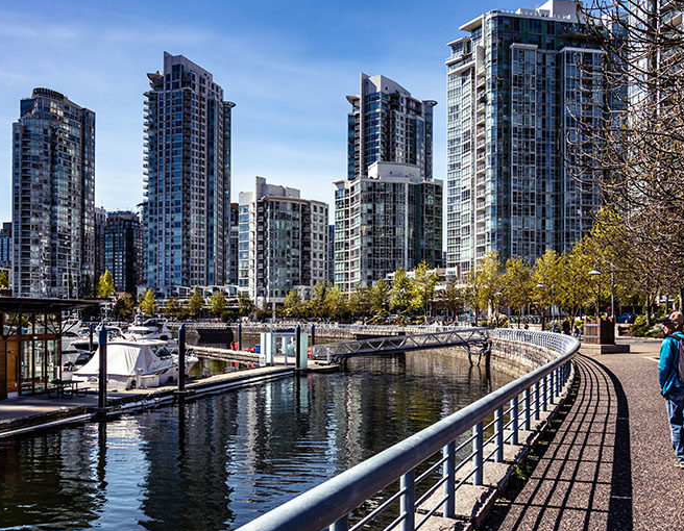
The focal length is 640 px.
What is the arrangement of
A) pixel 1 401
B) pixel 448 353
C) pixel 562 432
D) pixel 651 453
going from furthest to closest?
pixel 448 353, pixel 1 401, pixel 562 432, pixel 651 453

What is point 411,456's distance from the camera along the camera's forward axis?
4.32 m

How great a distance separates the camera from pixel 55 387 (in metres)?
30.8

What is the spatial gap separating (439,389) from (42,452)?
25.0 metres

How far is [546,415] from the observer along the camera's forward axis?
14078 mm

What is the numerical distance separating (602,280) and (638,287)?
1913 centimetres

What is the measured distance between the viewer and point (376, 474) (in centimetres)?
372

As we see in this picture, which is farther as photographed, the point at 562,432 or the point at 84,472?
the point at 84,472

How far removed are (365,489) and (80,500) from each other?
1600 cm

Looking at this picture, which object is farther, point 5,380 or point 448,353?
point 448,353

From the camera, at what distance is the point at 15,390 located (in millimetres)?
29298

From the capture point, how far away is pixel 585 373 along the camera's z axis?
1031 inches

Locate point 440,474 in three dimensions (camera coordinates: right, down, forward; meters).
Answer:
(2.93, 6.23, 19.05)

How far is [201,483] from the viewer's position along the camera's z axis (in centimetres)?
1829

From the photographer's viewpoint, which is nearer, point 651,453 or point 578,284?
point 651,453

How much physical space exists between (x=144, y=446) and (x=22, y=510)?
722 centimetres

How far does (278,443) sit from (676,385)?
17.0 metres

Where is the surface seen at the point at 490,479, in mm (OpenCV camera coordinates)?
(1899, 2742, 8195)

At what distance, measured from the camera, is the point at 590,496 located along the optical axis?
797cm

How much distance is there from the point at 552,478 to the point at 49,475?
16.1 meters

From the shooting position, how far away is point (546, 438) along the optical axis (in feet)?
40.1

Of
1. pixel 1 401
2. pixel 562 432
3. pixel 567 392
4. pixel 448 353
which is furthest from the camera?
pixel 448 353

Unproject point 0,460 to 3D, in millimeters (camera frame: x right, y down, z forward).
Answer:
(-11020, 6310, 20386)
